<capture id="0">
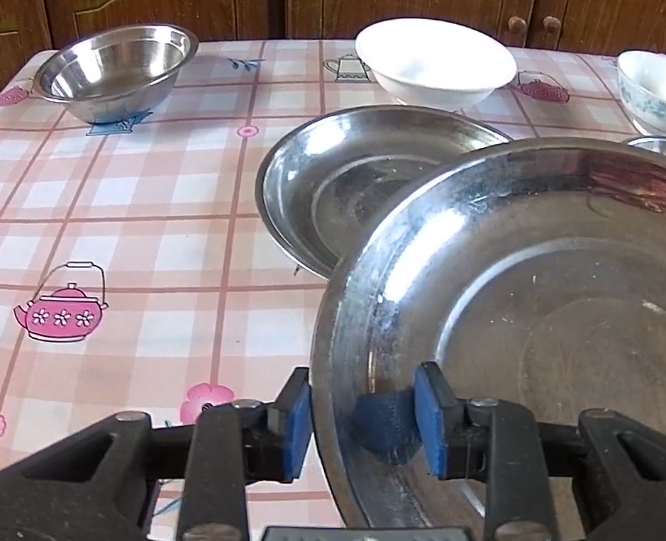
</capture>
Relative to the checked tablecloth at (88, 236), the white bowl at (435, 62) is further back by 15.3 centimeters.
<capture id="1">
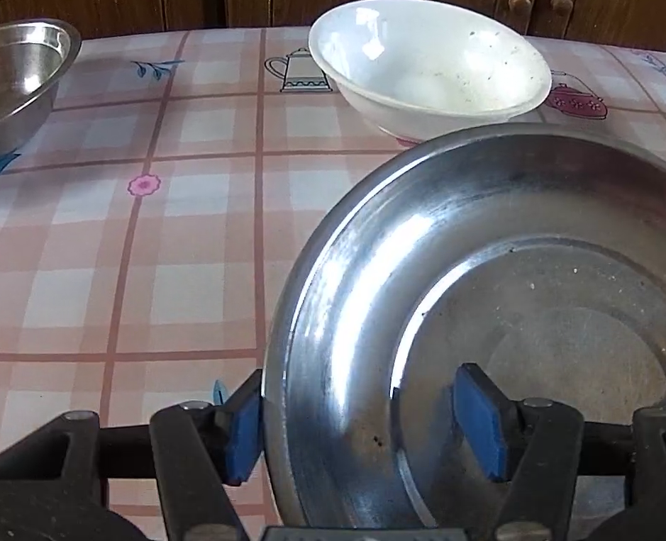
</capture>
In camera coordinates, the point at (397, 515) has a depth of 14.1 centimeters.
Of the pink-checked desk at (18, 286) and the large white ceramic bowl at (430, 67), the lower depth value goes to the pink-checked desk.
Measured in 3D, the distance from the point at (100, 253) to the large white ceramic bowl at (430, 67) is 25.5 centimeters.
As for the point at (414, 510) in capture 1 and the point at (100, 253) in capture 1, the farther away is the point at (100, 253) in capture 1.
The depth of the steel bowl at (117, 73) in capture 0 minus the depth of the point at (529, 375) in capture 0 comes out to 32.6 centimeters.
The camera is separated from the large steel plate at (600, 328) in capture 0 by 18.1 centimeters.
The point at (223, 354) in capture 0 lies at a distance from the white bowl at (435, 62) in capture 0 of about 37.9 centimeters.
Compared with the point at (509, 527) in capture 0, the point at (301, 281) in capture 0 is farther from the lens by 27.3 centimeters.
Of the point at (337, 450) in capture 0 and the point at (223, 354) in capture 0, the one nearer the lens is the point at (337, 450) in capture 0.
